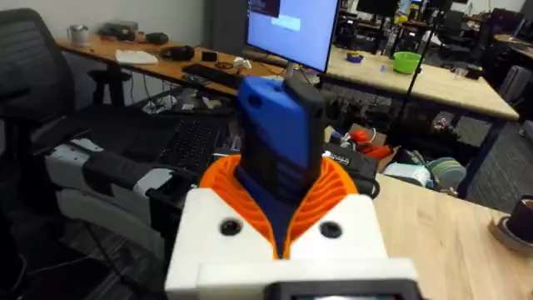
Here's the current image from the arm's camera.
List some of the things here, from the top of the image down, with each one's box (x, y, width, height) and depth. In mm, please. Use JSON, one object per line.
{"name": "computer monitor", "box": [247, 0, 93, 72], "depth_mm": 1549}
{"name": "black office chair", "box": [0, 9, 191, 249], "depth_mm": 415}
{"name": "black office chair", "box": [437, 11, 37, 49], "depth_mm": 5353}
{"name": "black office chair", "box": [468, 17, 24, 48], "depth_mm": 5144}
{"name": "metal mug", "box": [67, 24, 23, 24], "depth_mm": 1762}
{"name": "black headphones", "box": [160, 46, 35, 15], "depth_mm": 1901}
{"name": "green bowl", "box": [394, 52, 27, 22], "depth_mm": 2432}
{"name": "black keyboard", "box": [182, 64, 61, 25], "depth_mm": 1746}
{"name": "black keyboard", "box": [158, 118, 64, 59], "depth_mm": 903}
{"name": "orange power tool", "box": [350, 130, 43, 29], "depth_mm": 1210}

